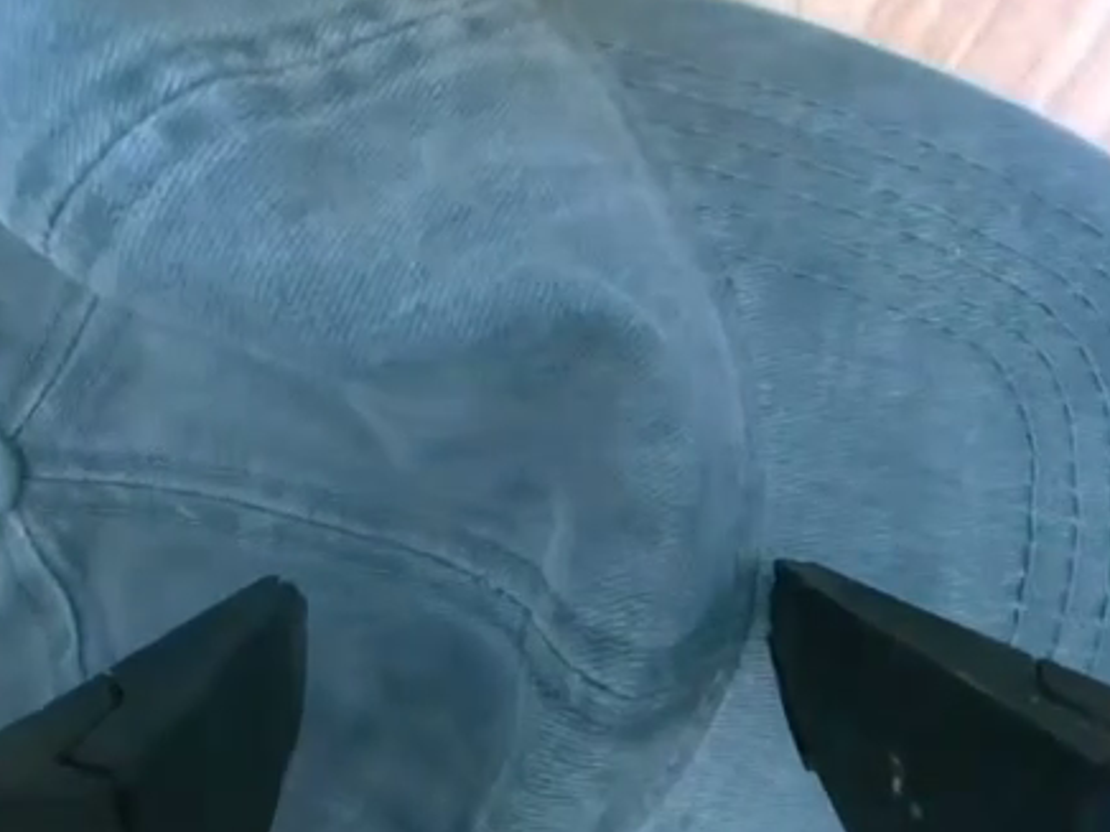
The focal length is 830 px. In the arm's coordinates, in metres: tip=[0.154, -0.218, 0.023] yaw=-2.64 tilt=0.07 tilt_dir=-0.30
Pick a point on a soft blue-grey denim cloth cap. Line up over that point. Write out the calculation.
Soft blue-grey denim cloth cap: at (479, 410)
Spot straight below the gripper: (531, 564)
Gap right in the image ≈ -0.007 m
Gap up in the image ≈ 0.021 m
Image right, in the arm's axes = (cos(yaw), sin(yaw)) = (cos(-2.64), sin(-2.64)) = (-0.877, -0.481)
Image up, in the arm's axes = (-sin(yaw), cos(yaw)) = (0.481, -0.877)
Move = gap right * image right + gap up * image up = -0.007 * (-0.877, -0.481) + 0.021 * (0.481, -0.877) = (0.016, -0.015) m
Target = tip + move = (0.154, -0.218) + (0.016, -0.015) = (0.170, -0.233) m
Length of the move = sqrt(0.016^2 + (-0.015)^2) = 0.022 m
Lined up already (within 0.02 m)? 0.022 >= 0.02, so no
